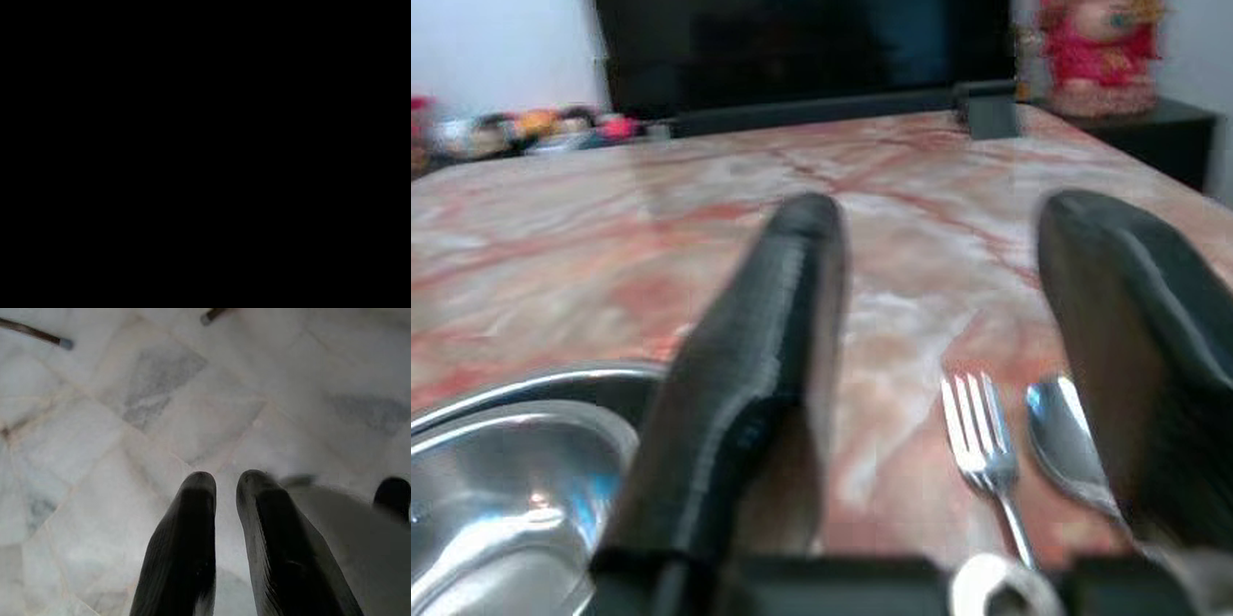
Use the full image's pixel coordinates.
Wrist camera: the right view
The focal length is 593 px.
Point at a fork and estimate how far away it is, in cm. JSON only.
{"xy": [983, 435], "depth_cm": 23.8}
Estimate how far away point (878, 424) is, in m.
0.25
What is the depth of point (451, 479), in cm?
19.5
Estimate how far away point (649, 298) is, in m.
0.38
